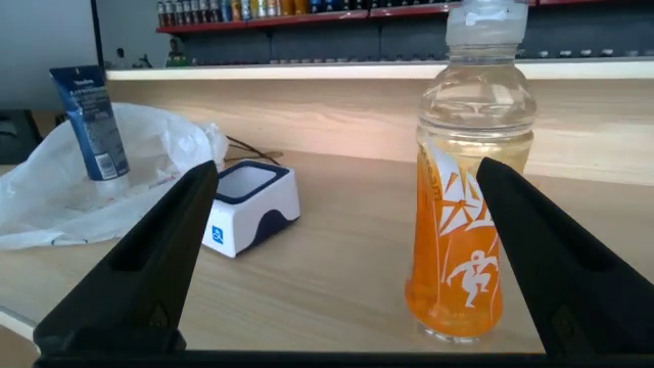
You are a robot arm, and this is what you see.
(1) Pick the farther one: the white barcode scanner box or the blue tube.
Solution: the blue tube
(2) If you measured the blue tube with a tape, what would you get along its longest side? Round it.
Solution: 17 centimetres
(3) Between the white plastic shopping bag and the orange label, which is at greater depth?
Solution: the white plastic shopping bag
